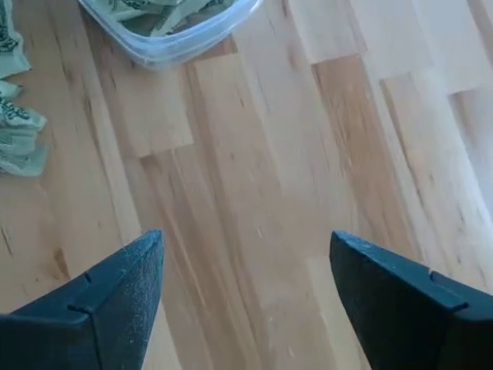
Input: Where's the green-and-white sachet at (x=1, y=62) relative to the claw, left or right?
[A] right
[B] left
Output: [B]
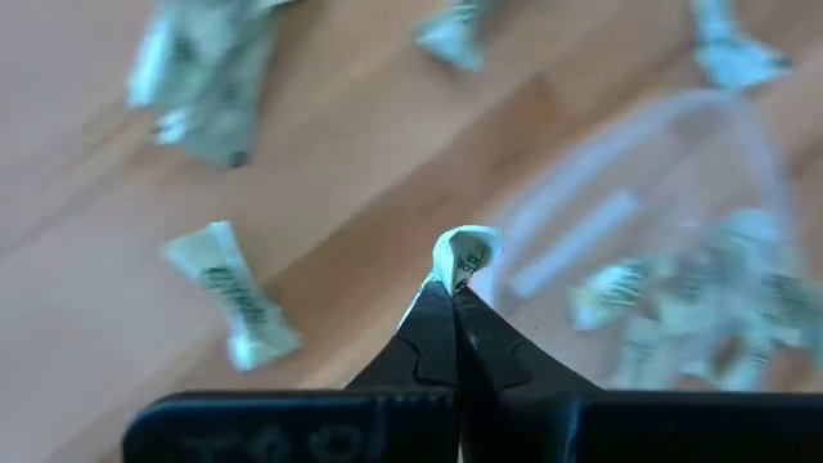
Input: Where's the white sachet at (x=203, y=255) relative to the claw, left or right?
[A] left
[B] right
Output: [A]
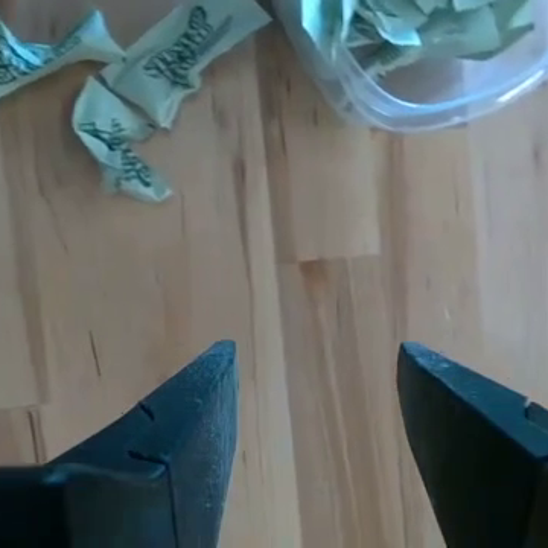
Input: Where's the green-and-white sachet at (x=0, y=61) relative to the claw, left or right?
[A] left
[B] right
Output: [A]
